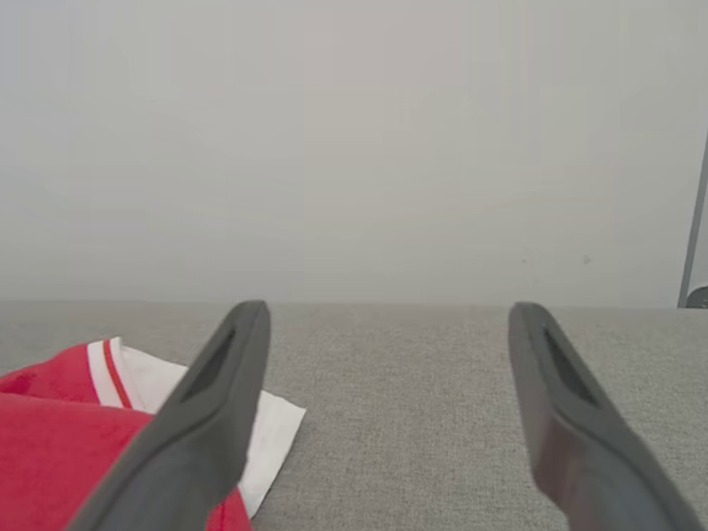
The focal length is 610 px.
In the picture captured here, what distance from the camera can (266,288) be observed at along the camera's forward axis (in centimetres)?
69.4

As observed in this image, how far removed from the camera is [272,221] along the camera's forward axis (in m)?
0.66

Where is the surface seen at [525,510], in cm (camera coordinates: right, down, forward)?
(7.8, 11.1, 28.7)

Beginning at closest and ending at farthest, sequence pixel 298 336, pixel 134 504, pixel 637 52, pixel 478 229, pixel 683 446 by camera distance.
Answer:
pixel 134 504 < pixel 683 446 < pixel 298 336 < pixel 637 52 < pixel 478 229

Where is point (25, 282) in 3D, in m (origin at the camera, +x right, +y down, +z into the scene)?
(-0.378, 0.019, 0.728)

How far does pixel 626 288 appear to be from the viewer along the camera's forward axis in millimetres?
640

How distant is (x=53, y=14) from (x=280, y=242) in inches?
12.43

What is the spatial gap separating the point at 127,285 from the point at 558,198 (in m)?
0.48

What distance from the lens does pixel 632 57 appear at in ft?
1.79

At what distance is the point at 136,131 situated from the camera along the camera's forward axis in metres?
0.63

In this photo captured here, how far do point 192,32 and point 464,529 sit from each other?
0.50 meters

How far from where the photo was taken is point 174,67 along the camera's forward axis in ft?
1.97

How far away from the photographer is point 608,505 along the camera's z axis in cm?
7.3

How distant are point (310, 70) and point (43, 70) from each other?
10.69 inches

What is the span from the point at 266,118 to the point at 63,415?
44.9 cm

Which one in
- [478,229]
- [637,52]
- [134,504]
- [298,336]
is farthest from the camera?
[478,229]

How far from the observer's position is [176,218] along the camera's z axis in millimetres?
670

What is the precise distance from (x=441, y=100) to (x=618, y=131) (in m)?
0.17

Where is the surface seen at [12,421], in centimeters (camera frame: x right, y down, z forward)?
(-10.8, 4.9, 20.3)

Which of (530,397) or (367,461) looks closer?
(530,397)

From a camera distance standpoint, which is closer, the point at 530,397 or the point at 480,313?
the point at 530,397

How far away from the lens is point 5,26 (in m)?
0.60

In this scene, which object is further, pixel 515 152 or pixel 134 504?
pixel 515 152
